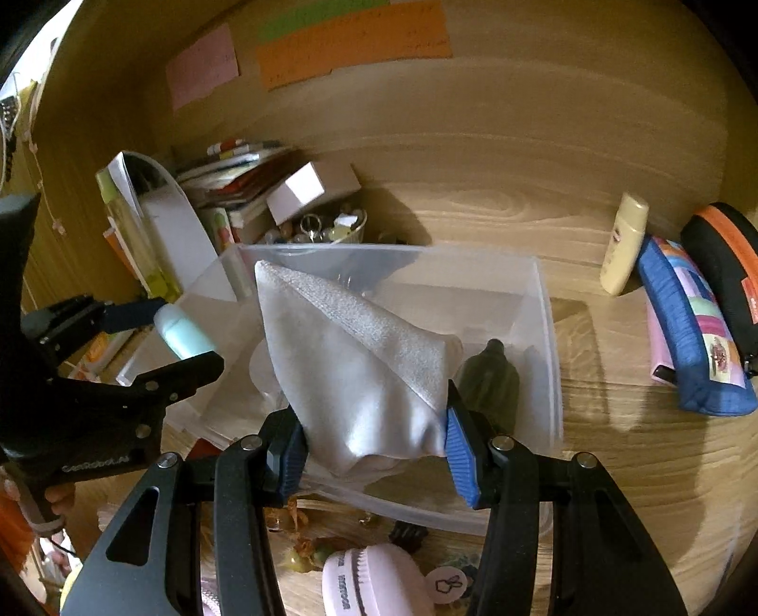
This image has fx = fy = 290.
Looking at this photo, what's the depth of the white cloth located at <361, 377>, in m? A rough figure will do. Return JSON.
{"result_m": 0.10}

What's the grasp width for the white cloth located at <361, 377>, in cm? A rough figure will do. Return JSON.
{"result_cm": 6}

